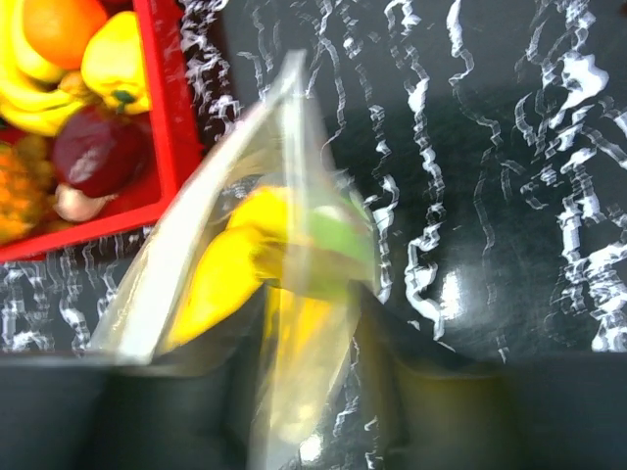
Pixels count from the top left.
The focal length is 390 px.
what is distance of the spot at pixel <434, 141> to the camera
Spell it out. Thirty-three centimetres
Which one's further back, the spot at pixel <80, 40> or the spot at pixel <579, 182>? The spot at pixel <80, 40>
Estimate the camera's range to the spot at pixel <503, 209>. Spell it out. Thirty-one centimetres
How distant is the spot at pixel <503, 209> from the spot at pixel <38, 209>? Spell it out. Forty-three centimetres
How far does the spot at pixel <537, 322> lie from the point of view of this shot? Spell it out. Thirty centimetres
